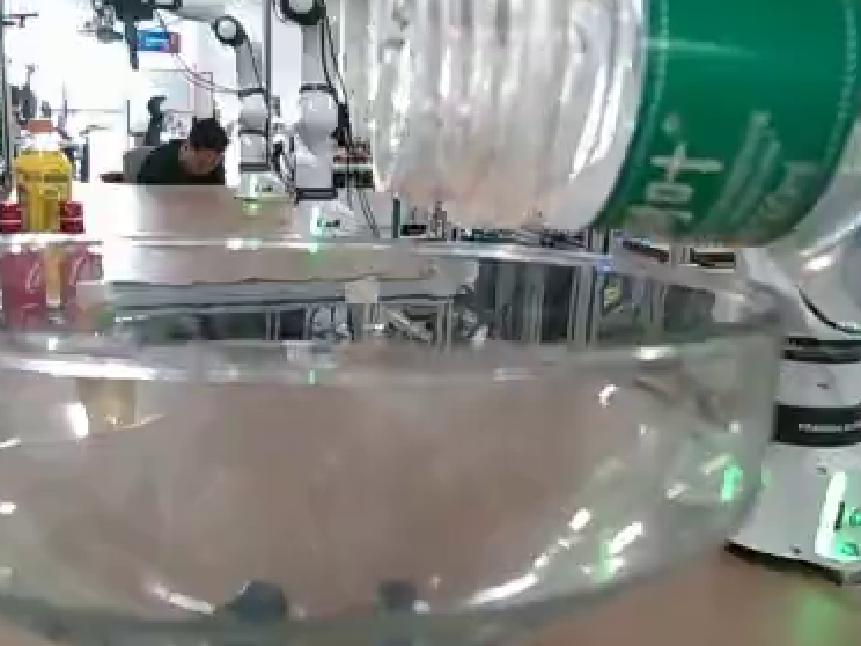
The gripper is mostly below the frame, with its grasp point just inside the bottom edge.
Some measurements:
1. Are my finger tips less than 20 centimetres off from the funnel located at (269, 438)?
yes
